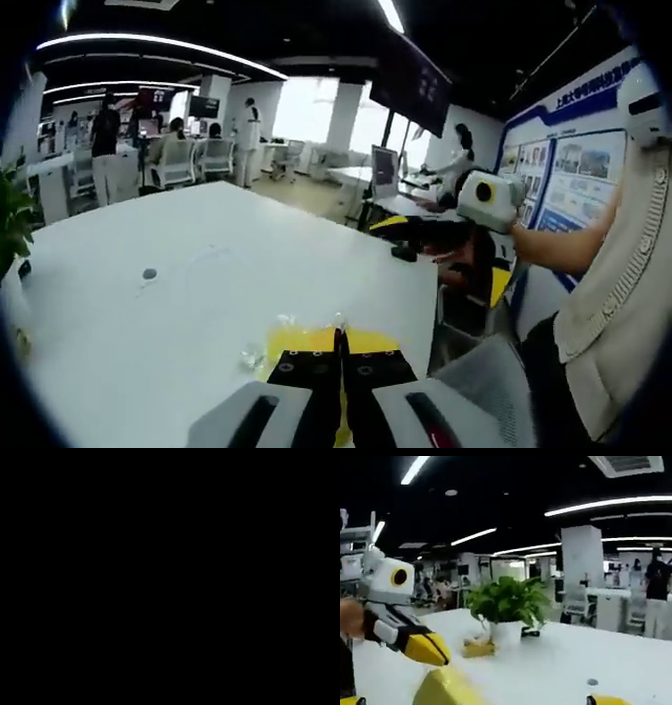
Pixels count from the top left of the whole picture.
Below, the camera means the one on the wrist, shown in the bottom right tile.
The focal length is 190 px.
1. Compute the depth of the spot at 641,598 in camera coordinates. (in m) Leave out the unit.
2.51
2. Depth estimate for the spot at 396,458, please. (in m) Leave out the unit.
1.96
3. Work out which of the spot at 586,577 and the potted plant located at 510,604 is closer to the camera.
potted plant located at 510,604
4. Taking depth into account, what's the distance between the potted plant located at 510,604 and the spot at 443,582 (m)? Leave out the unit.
5.07
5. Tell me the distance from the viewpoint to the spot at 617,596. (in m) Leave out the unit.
2.77
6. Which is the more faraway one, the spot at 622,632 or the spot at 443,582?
spot at 443,582
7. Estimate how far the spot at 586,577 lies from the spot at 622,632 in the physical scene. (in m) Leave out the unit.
2.51
